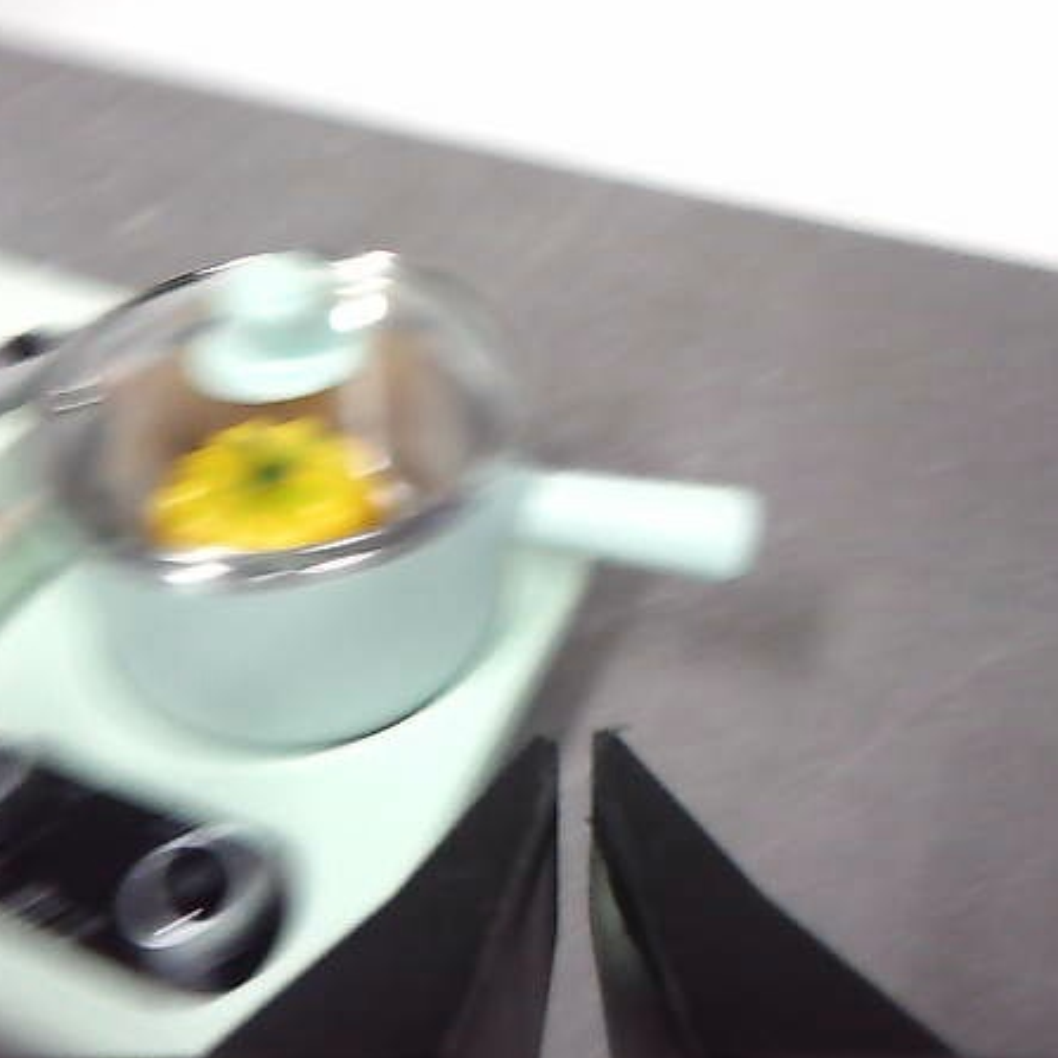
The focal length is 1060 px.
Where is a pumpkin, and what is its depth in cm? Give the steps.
Position in the image: (271, 486)
Edges: (152, 495), (383, 475)
Apparent span = sqrt((383 - 152)^2 + (495 - 475)^2) = 232 px
Physical span ≈ 8.0 cm
Distance from the camera = focal length * physical span / apparent span = 1060 * 8.0 / 232 = 36.6 cm
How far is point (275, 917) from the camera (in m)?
0.310
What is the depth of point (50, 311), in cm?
47.0
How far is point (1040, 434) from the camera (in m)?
0.585
